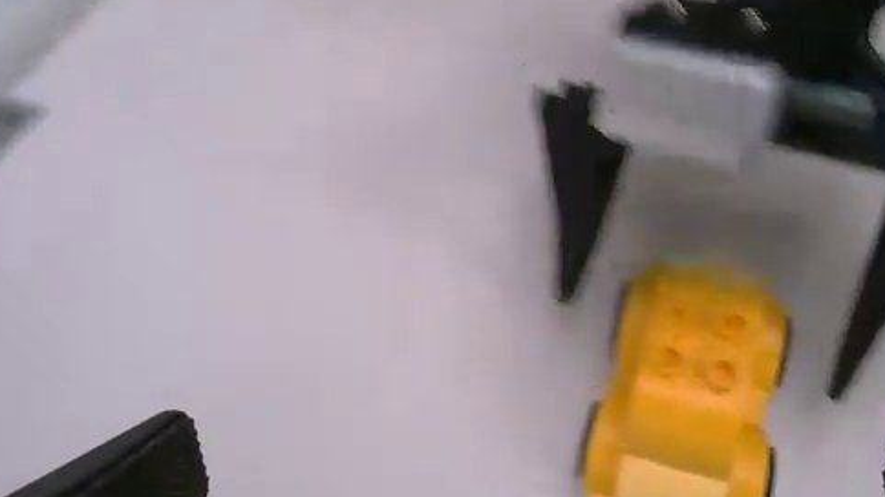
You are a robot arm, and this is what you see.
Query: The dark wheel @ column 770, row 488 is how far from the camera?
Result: 239 mm
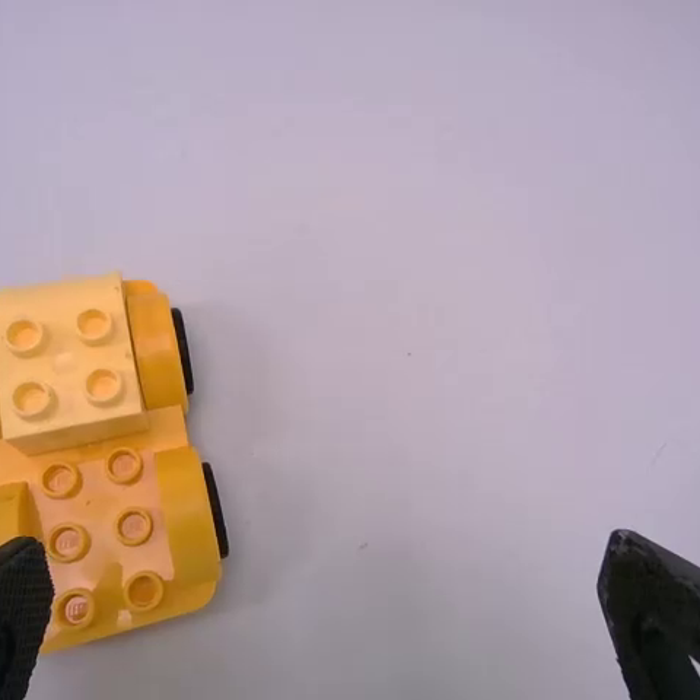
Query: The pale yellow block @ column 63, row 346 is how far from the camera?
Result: 139 mm
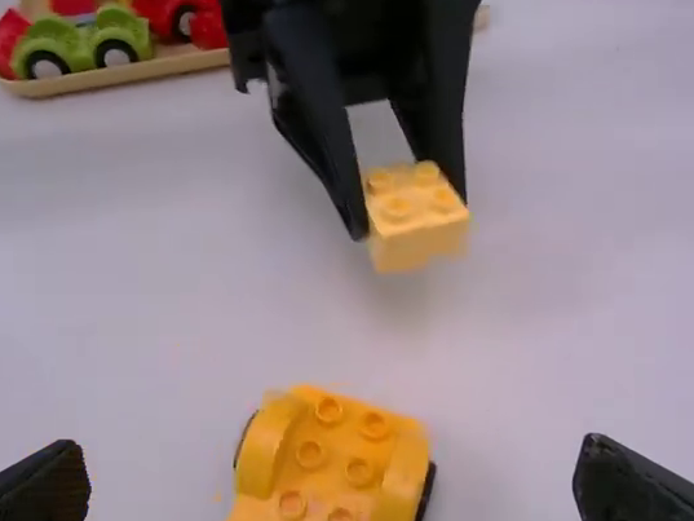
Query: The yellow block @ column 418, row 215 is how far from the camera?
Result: 170 mm
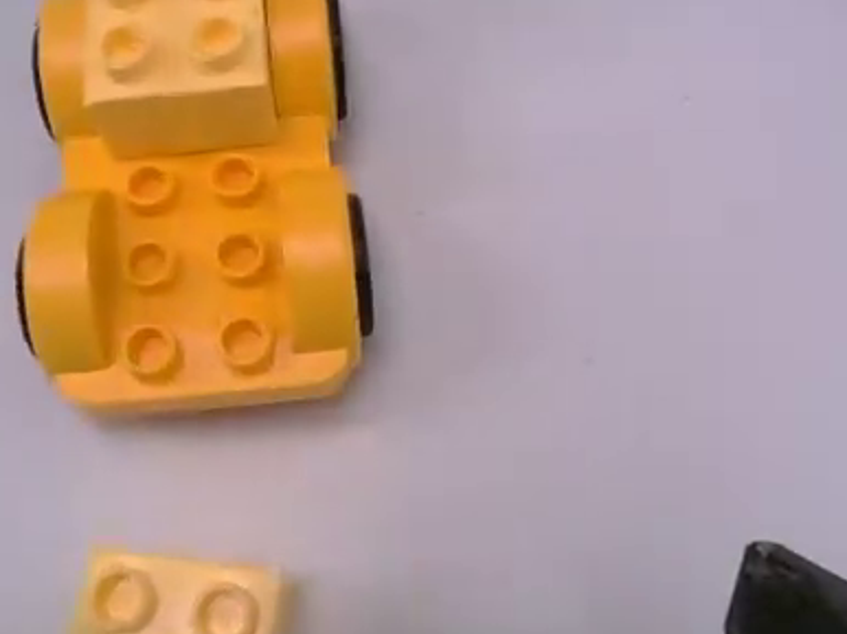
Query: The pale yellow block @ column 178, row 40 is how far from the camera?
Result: 148 mm
